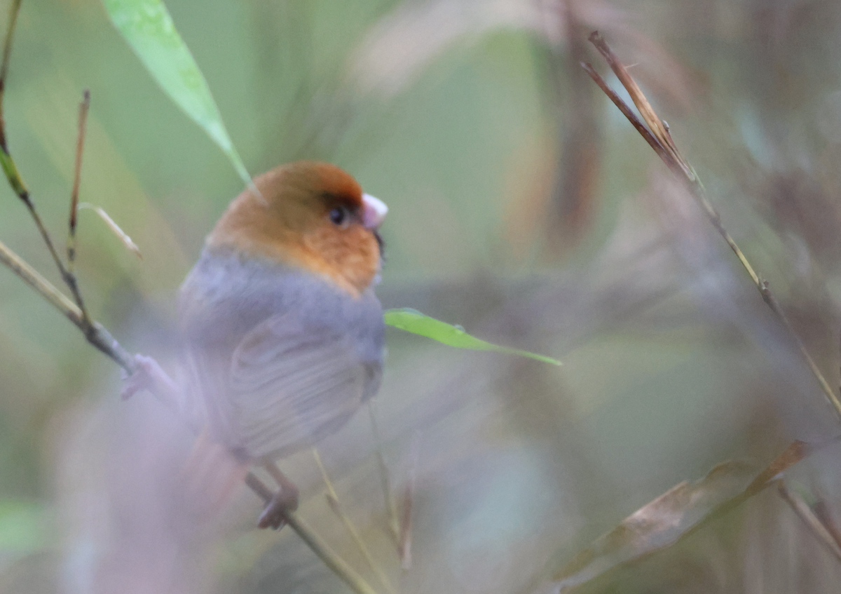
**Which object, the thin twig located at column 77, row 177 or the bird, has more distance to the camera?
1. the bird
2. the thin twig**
1.

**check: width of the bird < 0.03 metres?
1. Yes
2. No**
2.

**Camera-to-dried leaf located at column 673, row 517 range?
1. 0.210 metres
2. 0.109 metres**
1.

